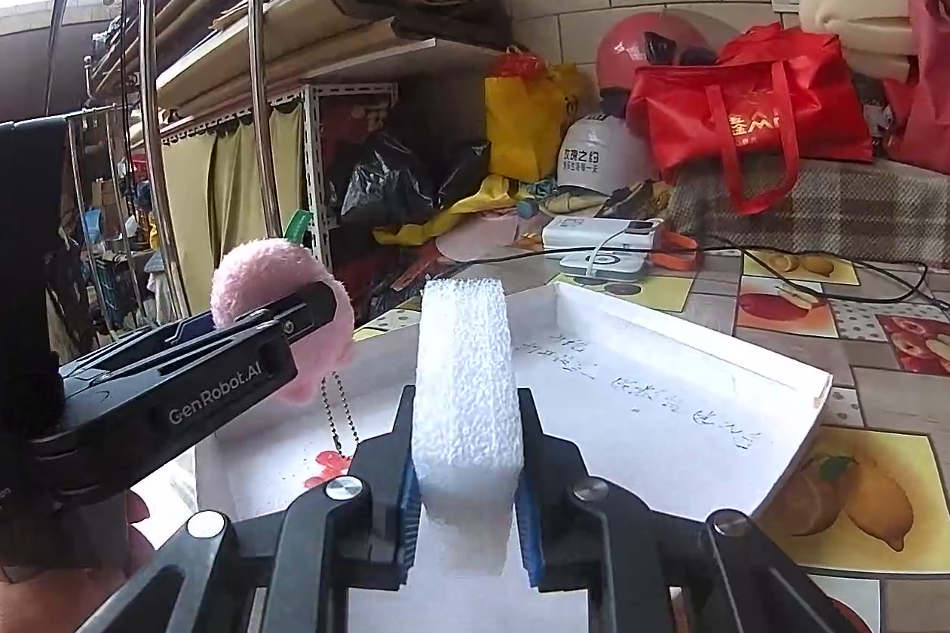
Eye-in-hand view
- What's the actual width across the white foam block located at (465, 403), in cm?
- 2.1 centimetres.
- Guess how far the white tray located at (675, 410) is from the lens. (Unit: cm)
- 26.9 centimetres.
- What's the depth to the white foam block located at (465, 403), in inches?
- 3.6 inches.
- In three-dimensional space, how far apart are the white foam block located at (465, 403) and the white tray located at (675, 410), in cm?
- 23.0 centimetres.
